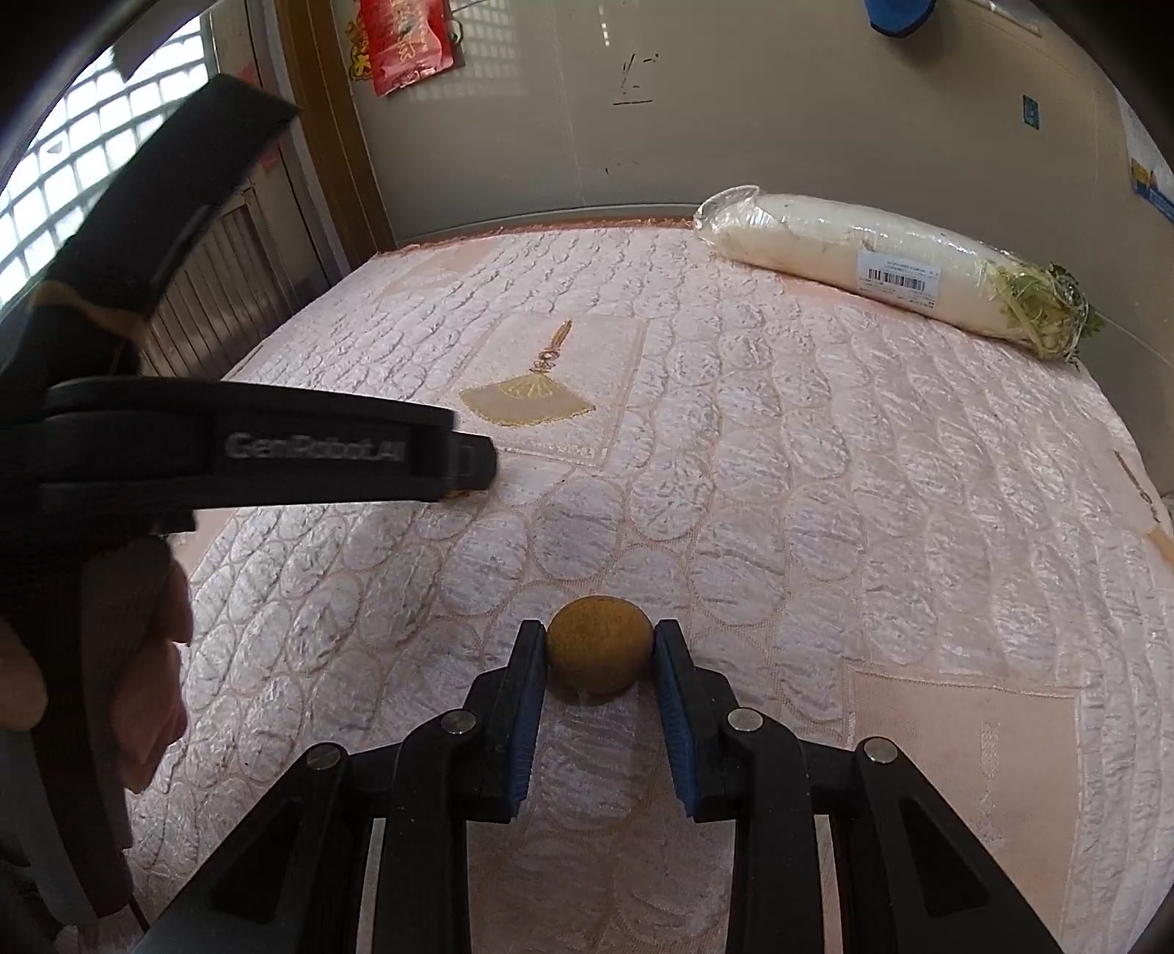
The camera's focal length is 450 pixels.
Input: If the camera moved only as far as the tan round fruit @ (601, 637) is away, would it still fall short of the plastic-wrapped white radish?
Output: yes
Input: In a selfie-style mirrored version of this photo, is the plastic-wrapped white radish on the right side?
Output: no
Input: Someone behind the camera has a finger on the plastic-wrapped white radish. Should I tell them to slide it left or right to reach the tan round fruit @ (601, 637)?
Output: left
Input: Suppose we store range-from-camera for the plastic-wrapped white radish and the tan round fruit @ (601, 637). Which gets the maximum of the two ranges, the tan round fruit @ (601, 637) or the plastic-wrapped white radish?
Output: the plastic-wrapped white radish
